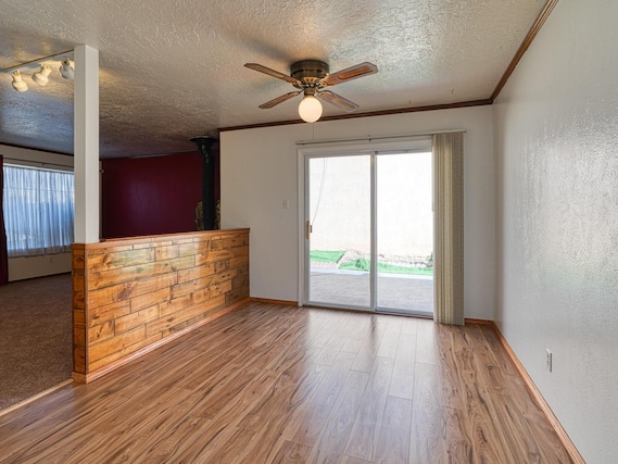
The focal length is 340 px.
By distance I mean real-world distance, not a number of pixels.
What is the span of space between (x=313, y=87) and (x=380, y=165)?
1643 millimetres

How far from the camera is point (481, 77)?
10.1 feet

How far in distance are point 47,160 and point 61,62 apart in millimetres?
4687

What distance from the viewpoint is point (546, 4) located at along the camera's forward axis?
6.54 ft

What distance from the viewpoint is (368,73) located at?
7.64 feet

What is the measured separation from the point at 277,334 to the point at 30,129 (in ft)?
15.4

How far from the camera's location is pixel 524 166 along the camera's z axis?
253 centimetres

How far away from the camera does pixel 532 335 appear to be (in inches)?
91.2

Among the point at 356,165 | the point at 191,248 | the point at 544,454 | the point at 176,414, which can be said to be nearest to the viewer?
the point at 544,454

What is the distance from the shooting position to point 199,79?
122 inches

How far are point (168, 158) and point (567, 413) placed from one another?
703 centimetres

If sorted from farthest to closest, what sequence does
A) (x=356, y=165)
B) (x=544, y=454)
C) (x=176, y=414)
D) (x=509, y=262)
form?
(x=356, y=165) → (x=509, y=262) → (x=176, y=414) → (x=544, y=454)

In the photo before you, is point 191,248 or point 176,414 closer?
point 176,414

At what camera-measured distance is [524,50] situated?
8.12ft

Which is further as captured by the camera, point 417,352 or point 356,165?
point 356,165

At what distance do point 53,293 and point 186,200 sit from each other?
269cm

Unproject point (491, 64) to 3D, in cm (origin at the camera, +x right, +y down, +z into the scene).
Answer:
(148, -136, 281)

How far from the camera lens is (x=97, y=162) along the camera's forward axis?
2.59 meters

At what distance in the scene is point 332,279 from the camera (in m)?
4.48

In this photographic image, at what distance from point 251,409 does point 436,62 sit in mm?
2891

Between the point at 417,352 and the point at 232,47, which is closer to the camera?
the point at 232,47

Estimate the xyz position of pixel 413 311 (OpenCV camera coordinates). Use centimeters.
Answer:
(123, 94, 409)

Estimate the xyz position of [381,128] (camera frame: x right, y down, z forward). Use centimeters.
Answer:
(86, -122, 408)
